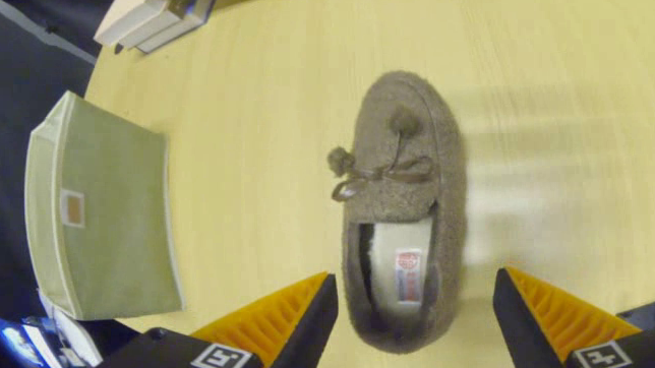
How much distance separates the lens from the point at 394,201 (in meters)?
0.197

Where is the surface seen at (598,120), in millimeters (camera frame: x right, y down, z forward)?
(211, -55, 195)

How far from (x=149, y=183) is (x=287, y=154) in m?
0.203

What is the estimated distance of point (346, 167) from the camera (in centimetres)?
22.3

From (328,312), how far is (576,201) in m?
0.202

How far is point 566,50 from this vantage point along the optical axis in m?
0.213

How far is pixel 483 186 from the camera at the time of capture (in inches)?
9.44

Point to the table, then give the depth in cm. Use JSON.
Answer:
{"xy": [587, 80], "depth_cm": 20.2}

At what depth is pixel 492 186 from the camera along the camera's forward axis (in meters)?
0.236

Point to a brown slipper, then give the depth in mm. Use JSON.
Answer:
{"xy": [404, 202], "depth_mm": 195}

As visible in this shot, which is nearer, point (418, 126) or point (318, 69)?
point (418, 126)

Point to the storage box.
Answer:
(104, 212)

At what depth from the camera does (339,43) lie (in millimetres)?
328

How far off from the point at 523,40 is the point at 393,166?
0.189 metres

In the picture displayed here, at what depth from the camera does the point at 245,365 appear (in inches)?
3.11

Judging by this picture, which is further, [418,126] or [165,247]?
[165,247]

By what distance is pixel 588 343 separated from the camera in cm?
6.9

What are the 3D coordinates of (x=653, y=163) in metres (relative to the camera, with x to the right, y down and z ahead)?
(0.250, -0.012, 0.168)

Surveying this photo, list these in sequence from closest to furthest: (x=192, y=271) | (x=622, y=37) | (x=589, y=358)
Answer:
(x=589, y=358), (x=622, y=37), (x=192, y=271)

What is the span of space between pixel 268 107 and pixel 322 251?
0.185 meters
